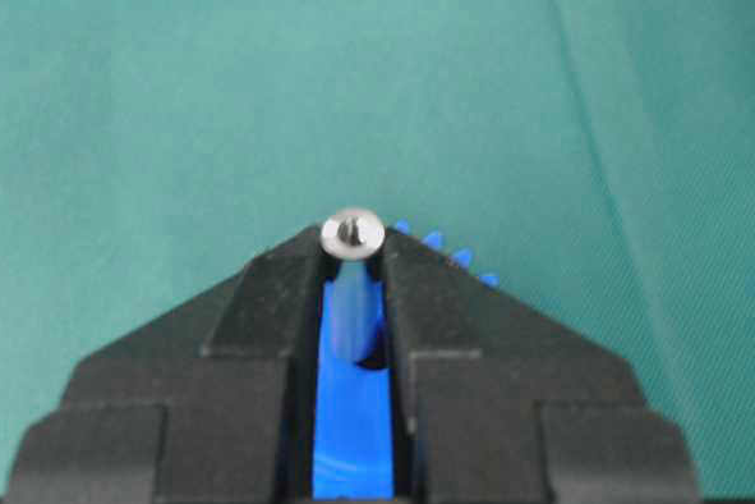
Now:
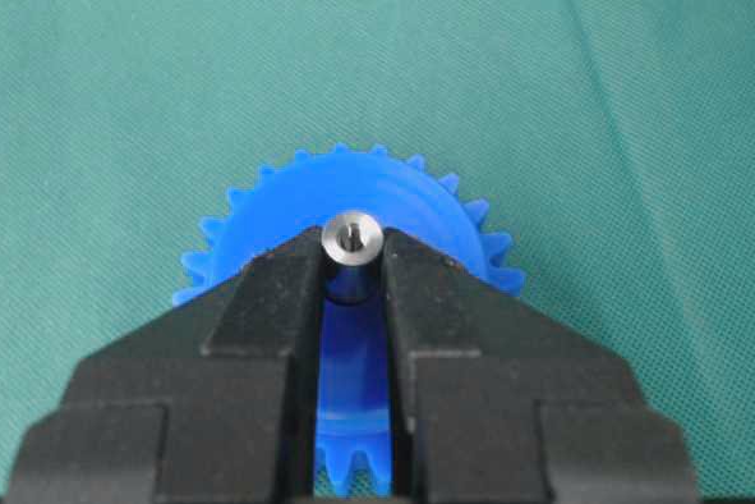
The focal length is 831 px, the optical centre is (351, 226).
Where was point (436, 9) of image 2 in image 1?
[453, 90]
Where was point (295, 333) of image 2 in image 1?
on the gripper
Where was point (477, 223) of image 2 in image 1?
hidden
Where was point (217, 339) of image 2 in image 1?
on the gripper
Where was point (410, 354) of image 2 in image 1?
on the gripper
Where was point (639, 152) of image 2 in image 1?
[633, 228]
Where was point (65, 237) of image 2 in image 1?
[117, 291]
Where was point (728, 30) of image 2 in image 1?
[718, 116]
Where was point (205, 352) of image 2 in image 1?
on the gripper
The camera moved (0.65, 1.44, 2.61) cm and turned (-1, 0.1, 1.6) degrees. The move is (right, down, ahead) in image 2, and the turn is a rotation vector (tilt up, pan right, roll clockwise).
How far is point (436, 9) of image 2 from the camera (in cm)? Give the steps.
Same point in image 1: (453, 90)
Lens distortion: small
With the camera's turn undone = (453, 90) rotated by (1, -0.1, -1.6) degrees = (448, 72)
Disparity in y = 72 - 9 = 63 px
Pixels from centre = 72 - 226 = -154 px
Depth = (focal length × move down - pixels from centre × move ahead) / disparity = (831 × 1.44 - (-154) × 2.61) / 63 = (1196.64 - (-401.94)) / 63 = 1598.58 / 63 = 25.4 cm
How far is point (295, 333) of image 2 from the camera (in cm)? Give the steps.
Same point in image 1: it moves with the camera, so can't triangulate
Depth ≈ 10.7 cm
